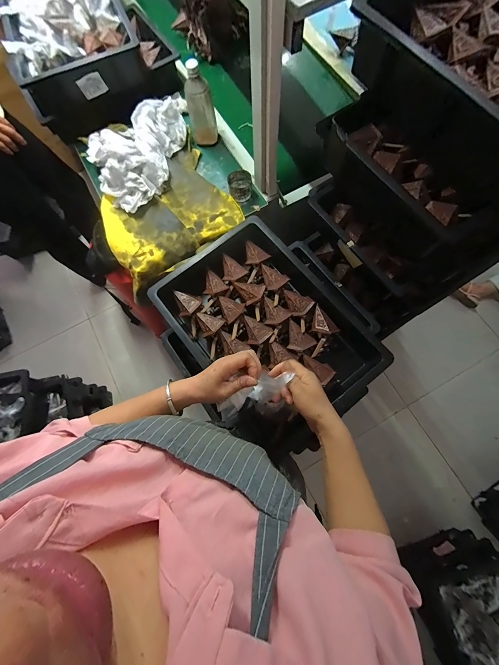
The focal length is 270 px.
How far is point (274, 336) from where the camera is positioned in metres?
0.598

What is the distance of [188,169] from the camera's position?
0.774 meters

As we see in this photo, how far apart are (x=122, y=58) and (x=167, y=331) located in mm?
701

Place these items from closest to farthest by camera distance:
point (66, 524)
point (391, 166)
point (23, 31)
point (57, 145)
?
point (66, 524), point (391, 166), point (23, 31), point (57, 145)

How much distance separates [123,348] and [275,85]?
1.287m

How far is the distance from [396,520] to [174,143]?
5.595ft

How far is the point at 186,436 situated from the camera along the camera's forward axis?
30.0 cm

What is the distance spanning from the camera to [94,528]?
183mm

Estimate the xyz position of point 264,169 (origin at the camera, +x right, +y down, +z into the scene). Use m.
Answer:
(0.038, -0.410, 0.675)

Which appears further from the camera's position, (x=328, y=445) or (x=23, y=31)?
(x=23, y=31)

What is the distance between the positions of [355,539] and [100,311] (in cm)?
150.4

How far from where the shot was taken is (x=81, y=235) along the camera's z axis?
155.3 centimetres

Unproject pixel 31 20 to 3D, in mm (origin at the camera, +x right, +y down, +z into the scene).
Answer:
(-584, -837, 720)

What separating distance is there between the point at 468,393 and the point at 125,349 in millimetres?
1842

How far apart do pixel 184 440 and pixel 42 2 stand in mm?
1191

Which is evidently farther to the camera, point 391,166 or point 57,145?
point 57,145

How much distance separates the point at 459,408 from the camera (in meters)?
1.418

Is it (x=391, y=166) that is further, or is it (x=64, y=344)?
(x=64, y=344)

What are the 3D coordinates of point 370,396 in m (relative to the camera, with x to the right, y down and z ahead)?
(0.580, 0.304, 1.284)

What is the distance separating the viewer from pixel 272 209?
80.4 centimetres

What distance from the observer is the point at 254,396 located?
0.471 metres

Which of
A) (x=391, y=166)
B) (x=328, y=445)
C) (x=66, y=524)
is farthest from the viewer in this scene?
(x=391, y=166)

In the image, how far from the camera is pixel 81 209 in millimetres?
1458
